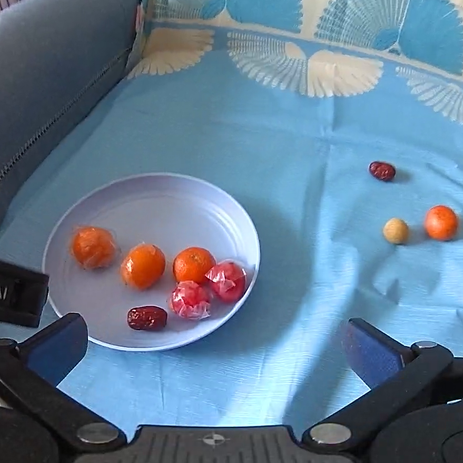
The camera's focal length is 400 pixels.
Next: the plate seen at column 173, row 212 or the small orange citrus seen at column 144, row 264, which is closer to the camera?
(A) the plate
(B) the small orange citrus
=> B
how wide the small orange citrus seen at column 144, row 264 is?
(A) 0.041 metres
(B) 0.014 metres
(C) 0.024 metres
(D) 0.008 metres
=> A
What's the camera's distance to the smaller yellowish fruit seen at column 395, row 231?
(A) 0.625 metres
(B) 0.210 metres
(C) 1.080 metres
(D) 0.362 metres
=> D
